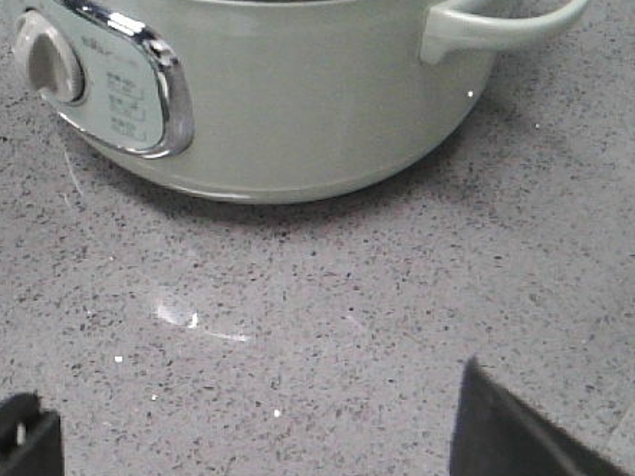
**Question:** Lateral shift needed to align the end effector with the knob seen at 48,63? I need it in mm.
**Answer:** It's 83 mm left.

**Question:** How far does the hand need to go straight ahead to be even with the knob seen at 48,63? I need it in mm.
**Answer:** Approx. 199 mm.

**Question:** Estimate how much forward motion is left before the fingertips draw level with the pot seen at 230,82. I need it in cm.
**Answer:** Something like 17.3 cm.

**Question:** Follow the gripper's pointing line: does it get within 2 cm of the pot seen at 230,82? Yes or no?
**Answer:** No.

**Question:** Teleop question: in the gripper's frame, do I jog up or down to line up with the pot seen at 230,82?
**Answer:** Go up.

